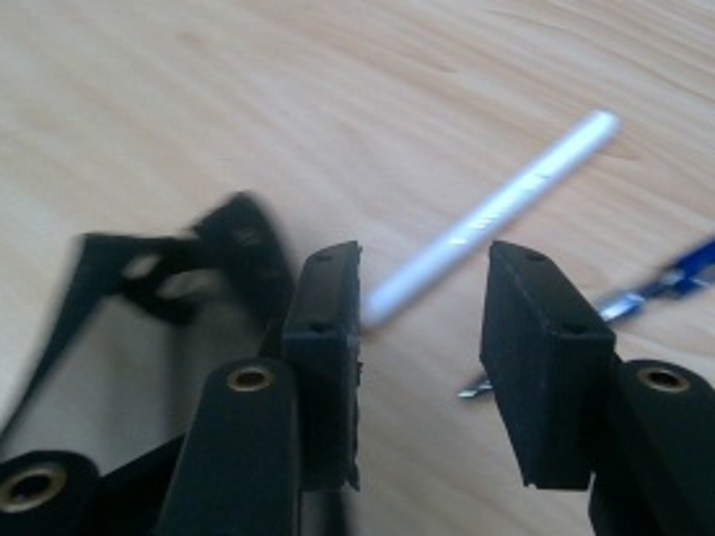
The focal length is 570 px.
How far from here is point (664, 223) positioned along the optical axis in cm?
23.1

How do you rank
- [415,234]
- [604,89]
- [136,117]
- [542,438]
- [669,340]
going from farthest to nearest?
[136,117]
[604,89]
[415,234]
[669,340]
[542,438]

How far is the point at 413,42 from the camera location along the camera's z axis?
0.966 feet

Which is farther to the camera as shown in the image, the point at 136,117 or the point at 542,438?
the point at 136,117

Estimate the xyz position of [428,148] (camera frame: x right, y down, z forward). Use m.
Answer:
(0.033, -0.056, 0.262)

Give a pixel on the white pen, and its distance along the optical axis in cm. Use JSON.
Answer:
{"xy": [493, 216], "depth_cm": 23.0}

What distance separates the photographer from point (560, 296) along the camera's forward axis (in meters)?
0.08

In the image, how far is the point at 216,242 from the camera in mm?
176

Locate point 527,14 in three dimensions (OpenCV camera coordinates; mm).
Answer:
(90, -134, 295)

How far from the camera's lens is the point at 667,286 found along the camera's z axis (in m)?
0.21

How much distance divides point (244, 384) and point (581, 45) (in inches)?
10.83

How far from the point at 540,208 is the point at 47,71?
277mm

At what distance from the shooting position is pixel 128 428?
215mm

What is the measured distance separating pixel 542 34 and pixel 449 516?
23.5 cm

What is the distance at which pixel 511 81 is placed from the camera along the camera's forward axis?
275mm

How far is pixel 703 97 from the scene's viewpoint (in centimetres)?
25.8

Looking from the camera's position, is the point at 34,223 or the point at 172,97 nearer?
the point at 34,223

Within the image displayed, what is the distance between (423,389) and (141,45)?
0.25m
